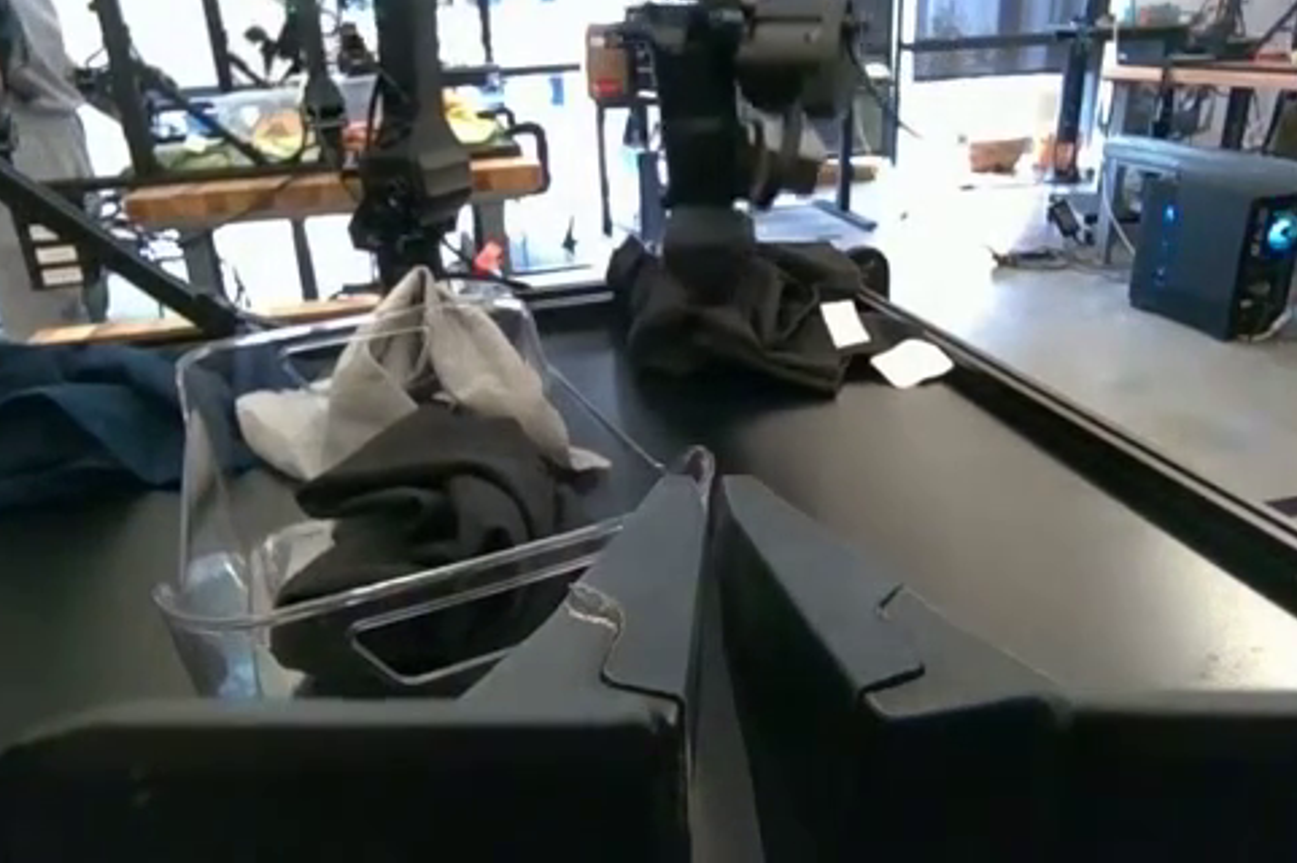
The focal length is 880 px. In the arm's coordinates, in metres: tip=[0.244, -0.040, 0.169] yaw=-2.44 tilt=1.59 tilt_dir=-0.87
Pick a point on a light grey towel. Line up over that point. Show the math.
Light grey towel: at (432, 341)
Where the gripper would land: below the picture
Gap right in the picture ~ -0.118 m
Gap up in the picture ~ 0.309 m
Picture right, in the arm's axes = (cos(yaw), sin(yaw)) = (cos(-2.44), sin(-2.44)) = (-0.764, -0.645)
Picture up, in the arm's axes = (-sin(yaw), cos(yaw)) = (0.645, -0.764)
Move = gap right * picture right + gap up * picture up = -0.118 * (-0.764, -0.645) + 0.309 * (0.645, -0.764) = (0.289, -0.160) m
Goal = tip + move = (0.244, -0.040) + (0.289, -0.160) = (0.533, -0.200) m
Distance to move = sqrt(0.289**2 + (-0.160)**2) = 0.330 m
Lined up before moving (within 0.02 m)? 0.330 >= 0.02, so no
